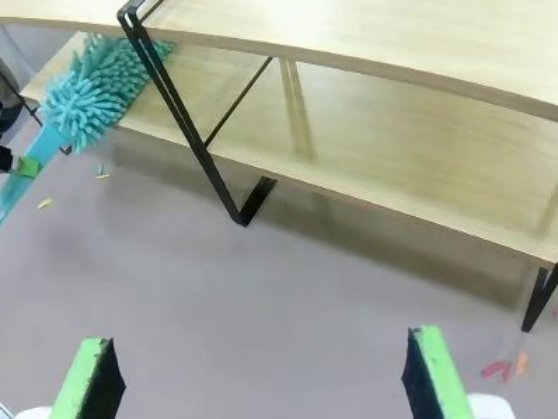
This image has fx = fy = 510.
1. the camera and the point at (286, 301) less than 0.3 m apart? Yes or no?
No
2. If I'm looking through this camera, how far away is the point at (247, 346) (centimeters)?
60.0 cm
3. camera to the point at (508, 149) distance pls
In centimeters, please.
47.7 cm
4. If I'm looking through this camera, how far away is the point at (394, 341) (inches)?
22.2 in
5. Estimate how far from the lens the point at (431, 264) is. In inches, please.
23.8 in
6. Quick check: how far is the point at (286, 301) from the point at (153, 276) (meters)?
0.197 m
